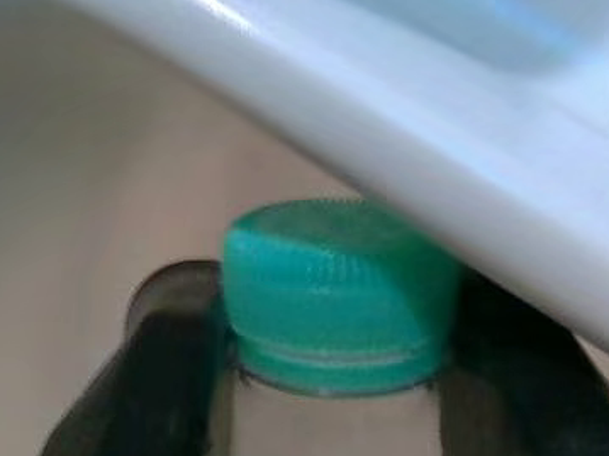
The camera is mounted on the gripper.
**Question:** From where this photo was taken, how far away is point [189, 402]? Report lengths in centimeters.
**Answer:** It's about 6.3 cm away.

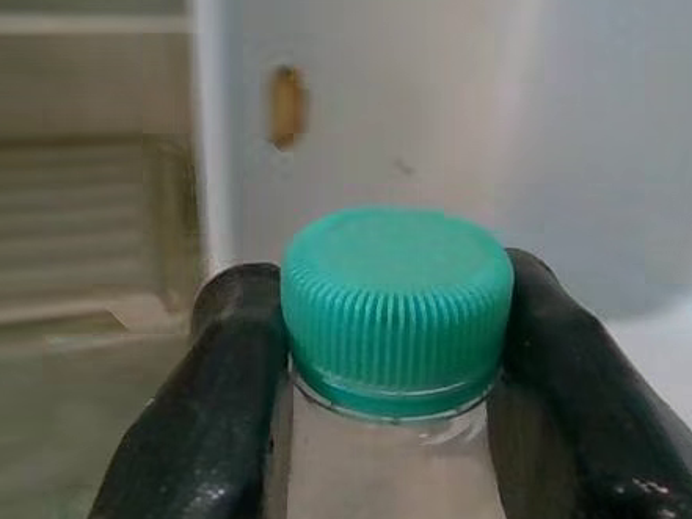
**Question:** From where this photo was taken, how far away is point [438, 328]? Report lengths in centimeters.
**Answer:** It's about 6.9 cm away.

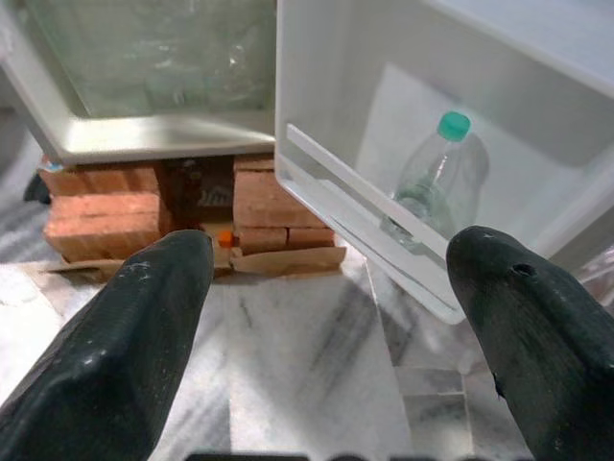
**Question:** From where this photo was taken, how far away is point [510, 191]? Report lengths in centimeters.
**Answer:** It's about 39.0 cm away.

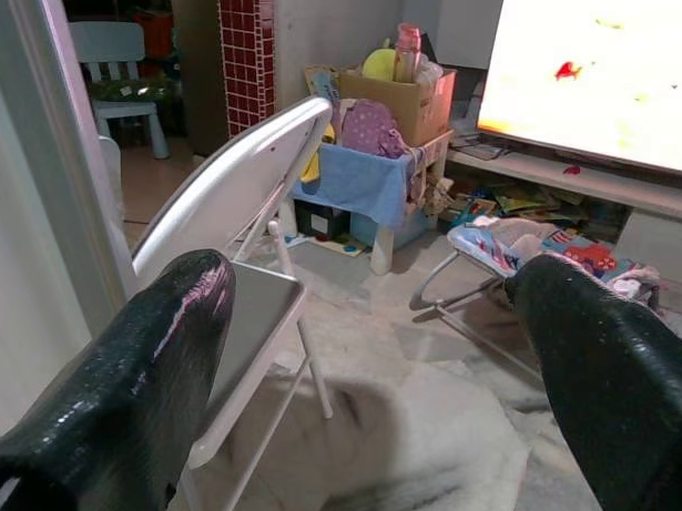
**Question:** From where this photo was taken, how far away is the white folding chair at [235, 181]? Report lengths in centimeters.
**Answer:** It's about 42.5 cm away.

